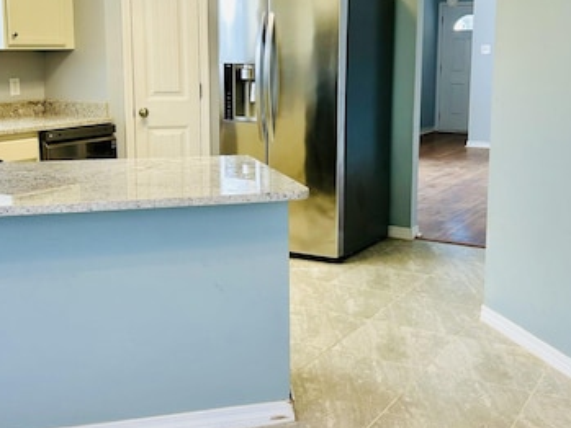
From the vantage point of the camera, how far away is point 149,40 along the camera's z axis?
4.81m

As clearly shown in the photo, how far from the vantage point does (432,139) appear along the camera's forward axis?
449 inches

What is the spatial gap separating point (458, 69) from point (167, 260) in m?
10.2

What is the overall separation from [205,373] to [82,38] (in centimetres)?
301

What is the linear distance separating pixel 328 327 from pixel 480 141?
7.55 metres

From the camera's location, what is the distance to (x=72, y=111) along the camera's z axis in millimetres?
4971

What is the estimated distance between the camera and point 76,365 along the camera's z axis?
248 centimetres

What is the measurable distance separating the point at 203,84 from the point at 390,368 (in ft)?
8.32

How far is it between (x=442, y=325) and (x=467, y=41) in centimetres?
892

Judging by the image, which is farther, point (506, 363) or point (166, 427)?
point (506, 363)

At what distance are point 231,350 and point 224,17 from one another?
271 centimetres

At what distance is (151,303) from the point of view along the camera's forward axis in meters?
2.52

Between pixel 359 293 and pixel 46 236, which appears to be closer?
pixel 46 236

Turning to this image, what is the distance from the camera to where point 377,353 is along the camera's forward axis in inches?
130

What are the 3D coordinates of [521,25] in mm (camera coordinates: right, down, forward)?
(1056, -847, 3232)

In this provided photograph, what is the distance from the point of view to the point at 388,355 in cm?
329

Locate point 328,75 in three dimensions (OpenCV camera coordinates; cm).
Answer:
(26, -85, 445)

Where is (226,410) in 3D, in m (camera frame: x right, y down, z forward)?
(-0.21, 0.70, 2.65)

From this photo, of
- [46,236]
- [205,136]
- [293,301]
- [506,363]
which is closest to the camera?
[46,236]

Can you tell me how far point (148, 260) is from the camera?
2.49m

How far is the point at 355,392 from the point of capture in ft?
9.61

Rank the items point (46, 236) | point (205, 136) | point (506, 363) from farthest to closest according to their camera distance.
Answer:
point (205, 136) → point (506, 363) → point (46, 236)
